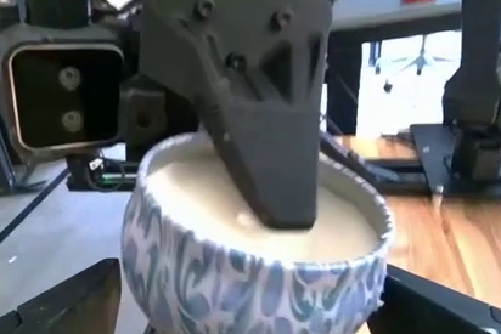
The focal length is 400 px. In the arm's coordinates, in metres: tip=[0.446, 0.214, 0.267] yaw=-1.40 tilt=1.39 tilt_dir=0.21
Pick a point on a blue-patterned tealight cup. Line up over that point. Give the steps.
Blue-patterned tealight cup: pixel (253, 272)
Where the gripper would land: (246, 273)
Gap right in the image ≈ 0.003 m
Gap up in the image ≈ -0.026 m
Image right, in the arm's axes = (cos(yaw), sin(yaw)) = (cos(-1.40), sin(-1.40)) = (0.170, -0.985)
Image up, in the arm's axes = (-sin(yaw), cos(yaw)) = (0.985, 0.170)
Move = gap right × image right + gap up × image up = 0.003 × (0.170, -0.985) + (-0.026) × (0.985, 0.170) = (-0.025, -0.007) m
New position = tip + move = (0.446, 0.214) + (-0.025, -0.007) = (0.421, 0.207) m
Distance to move = √((-0.025)² + (-0.007)²) = 0.026 m
Lined up already (within 0.02 m)? 0.026 ≥ 0.02, so no
